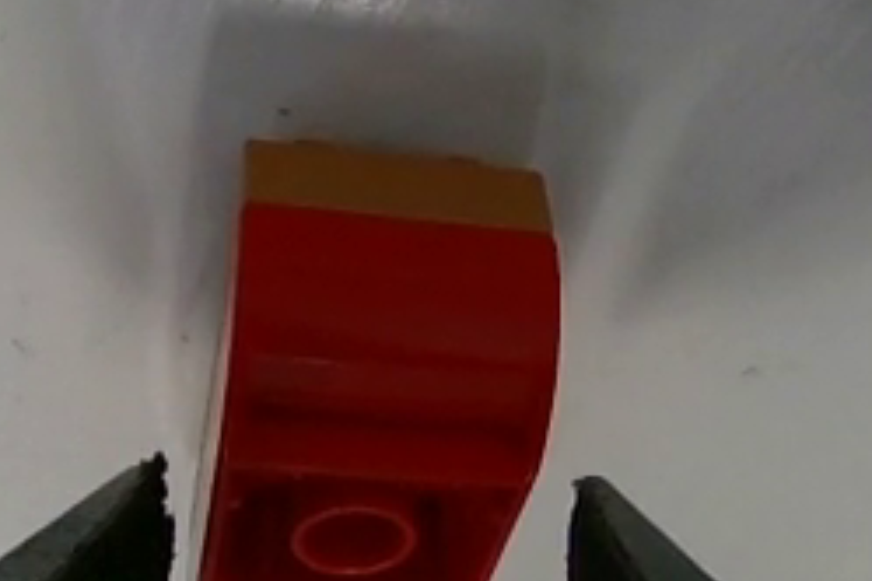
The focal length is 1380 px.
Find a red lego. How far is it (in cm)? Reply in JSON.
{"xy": [376, 400], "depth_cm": 13.3}
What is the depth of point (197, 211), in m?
0.149
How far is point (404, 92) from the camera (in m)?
0.139
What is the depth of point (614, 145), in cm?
14.6
